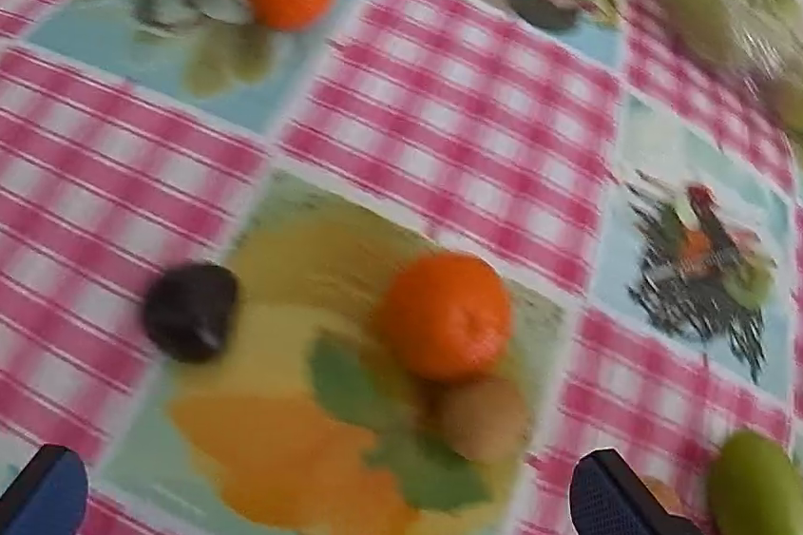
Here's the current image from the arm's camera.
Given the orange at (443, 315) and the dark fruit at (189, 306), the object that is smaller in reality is the dark fruit.
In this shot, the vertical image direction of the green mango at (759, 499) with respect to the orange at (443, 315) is down.
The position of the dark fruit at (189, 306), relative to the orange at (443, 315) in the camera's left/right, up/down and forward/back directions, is 67 millimetres to the left, 2 millimetres up and 1 millimetre back.
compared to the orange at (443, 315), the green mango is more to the right in this shot.
